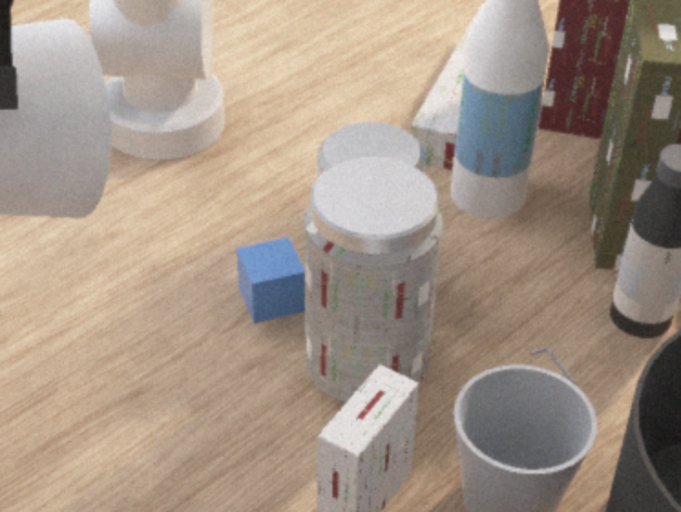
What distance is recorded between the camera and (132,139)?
967 millimetres

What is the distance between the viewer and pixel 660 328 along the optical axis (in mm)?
835

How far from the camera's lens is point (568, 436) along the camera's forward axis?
0.71m

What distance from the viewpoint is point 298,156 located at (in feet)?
3.25

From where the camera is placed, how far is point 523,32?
83.4 cm

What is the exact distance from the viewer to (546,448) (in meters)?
0.73

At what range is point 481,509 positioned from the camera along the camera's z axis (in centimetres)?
70.0

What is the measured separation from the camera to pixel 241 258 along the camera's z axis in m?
0.84

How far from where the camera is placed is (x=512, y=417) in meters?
0.73
